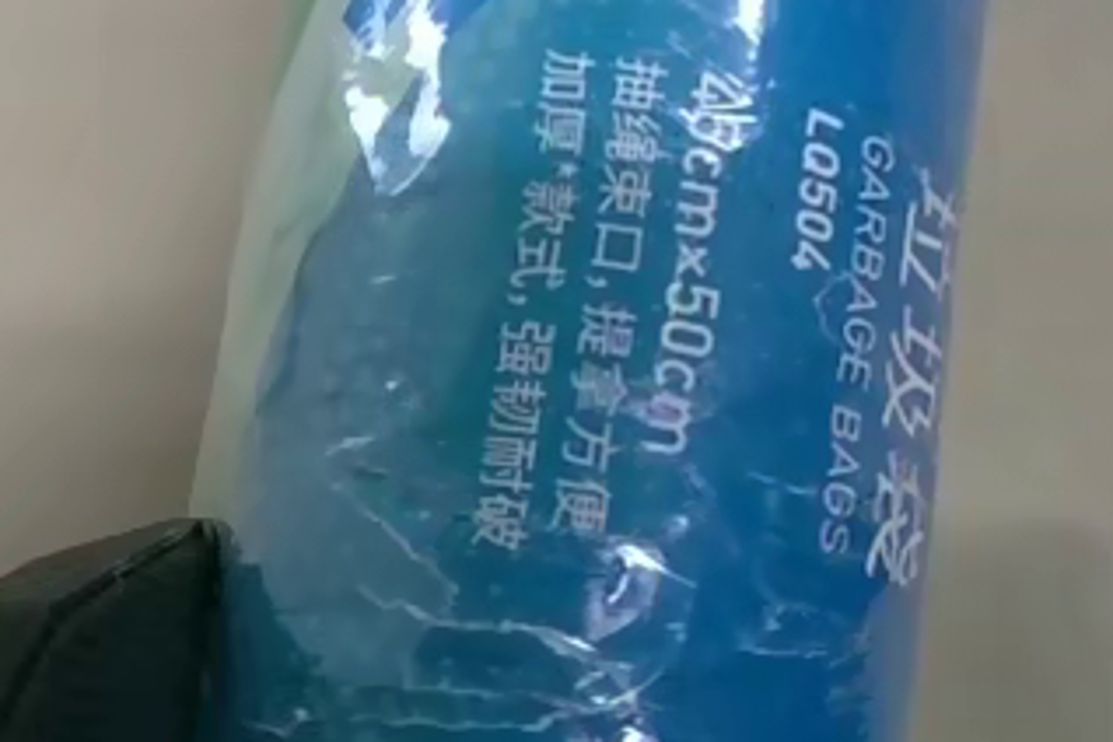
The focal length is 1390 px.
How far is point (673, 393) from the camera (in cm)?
8.2
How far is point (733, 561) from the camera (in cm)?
8.1
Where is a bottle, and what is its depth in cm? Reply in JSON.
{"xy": [621, 526], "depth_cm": 8.0}
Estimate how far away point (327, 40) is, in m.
0.091
